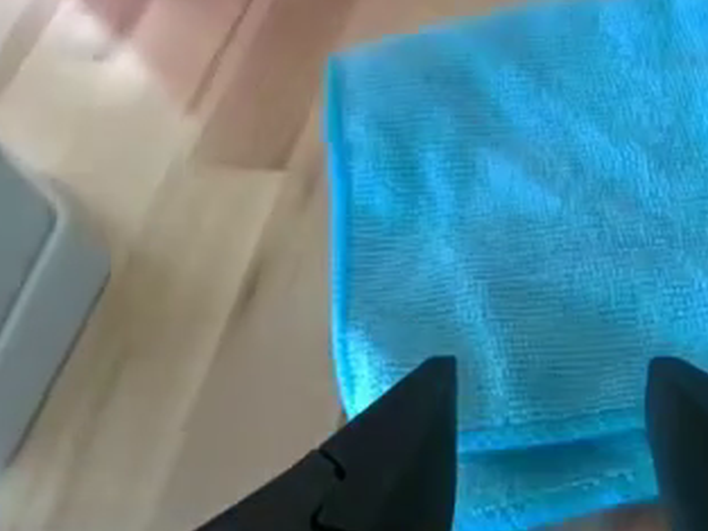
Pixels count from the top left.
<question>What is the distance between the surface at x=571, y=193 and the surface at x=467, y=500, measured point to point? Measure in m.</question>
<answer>0.087</answer>
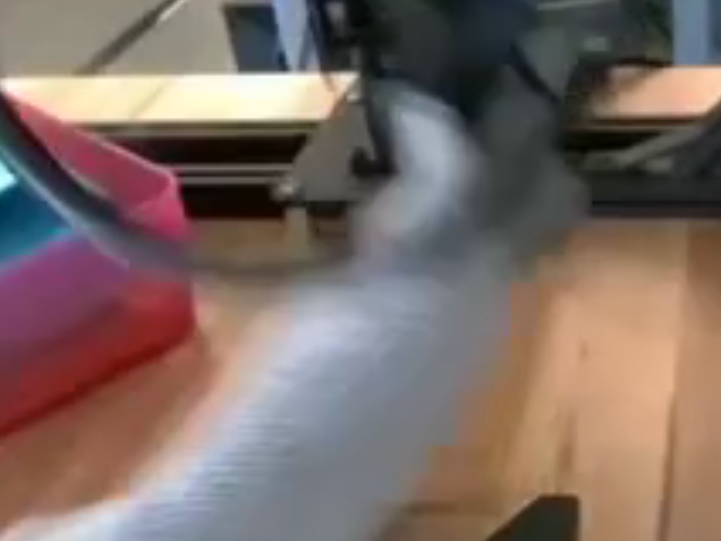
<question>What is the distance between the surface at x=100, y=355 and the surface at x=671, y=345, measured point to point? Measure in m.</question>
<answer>0.228</answer>
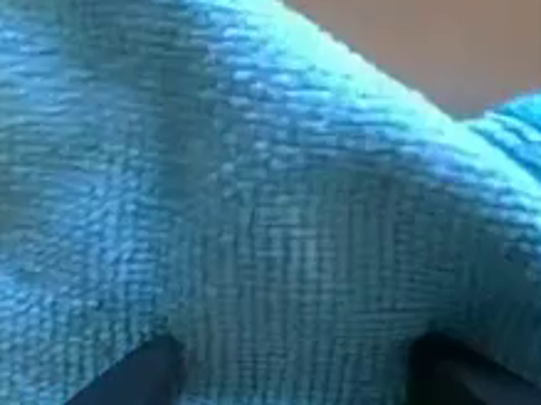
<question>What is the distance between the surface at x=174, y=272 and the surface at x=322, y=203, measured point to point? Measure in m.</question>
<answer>0.022</answer>
